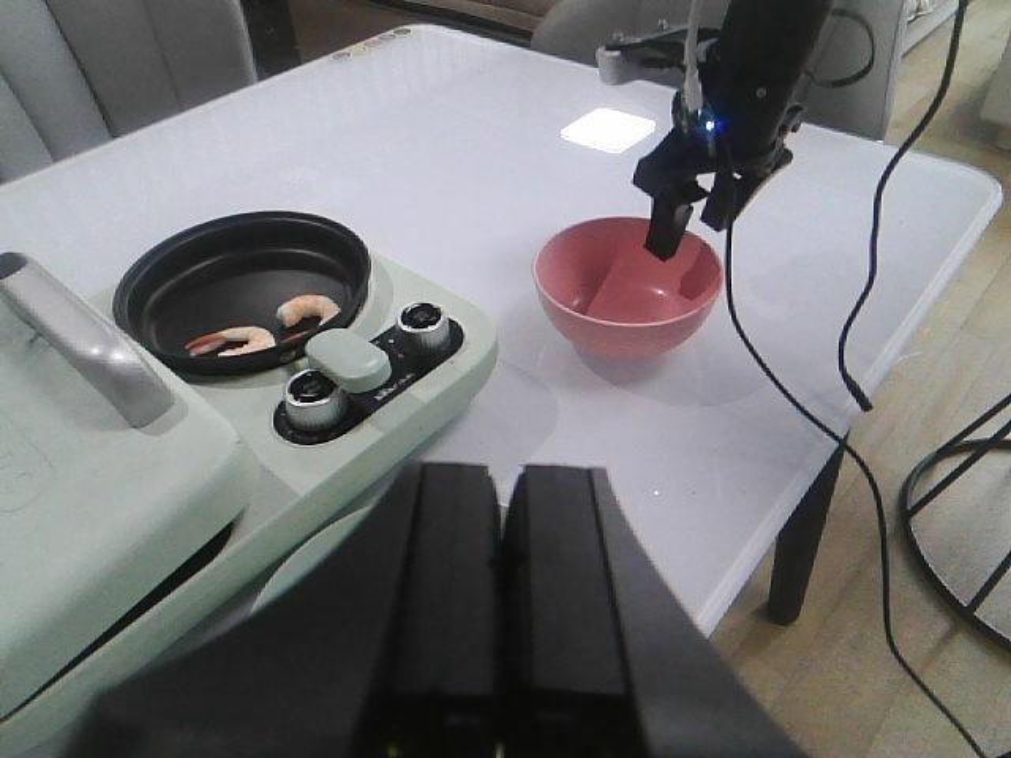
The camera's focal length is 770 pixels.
The true width of the pink bowl is 5 in.
Along the camera's viewing axis, the round black pan is 23 in out.
